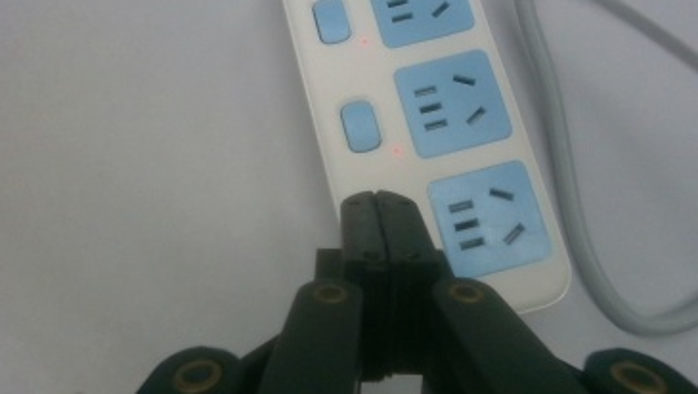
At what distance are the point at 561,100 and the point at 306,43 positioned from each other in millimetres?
102

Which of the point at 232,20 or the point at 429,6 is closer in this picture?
the point at 429,6

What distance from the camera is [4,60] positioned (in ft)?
0.589

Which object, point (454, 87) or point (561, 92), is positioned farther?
point (561, 92)

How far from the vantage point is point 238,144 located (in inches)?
6.80

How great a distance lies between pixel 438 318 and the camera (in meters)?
0.068

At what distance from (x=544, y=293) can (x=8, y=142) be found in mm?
219

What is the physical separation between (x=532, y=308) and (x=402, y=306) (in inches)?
2.96

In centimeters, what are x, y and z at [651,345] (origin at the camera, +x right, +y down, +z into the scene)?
(11.4, 5.6, 15.9)

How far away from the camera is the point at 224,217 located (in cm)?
16.8

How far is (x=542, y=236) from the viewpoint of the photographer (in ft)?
0.448

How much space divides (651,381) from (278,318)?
12.9 centimetres

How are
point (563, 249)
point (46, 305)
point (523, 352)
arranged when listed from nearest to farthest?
point (523, 352) < point (563, 249) < point (46, 305)

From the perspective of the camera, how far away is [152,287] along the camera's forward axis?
16.4 cm

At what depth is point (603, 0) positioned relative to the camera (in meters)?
0.181

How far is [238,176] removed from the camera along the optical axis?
0.171 metres

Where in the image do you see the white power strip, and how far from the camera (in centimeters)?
(431, 111), 14.4 centimeters

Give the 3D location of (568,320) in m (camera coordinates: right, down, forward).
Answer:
(0.084, 0.047, 0.161)
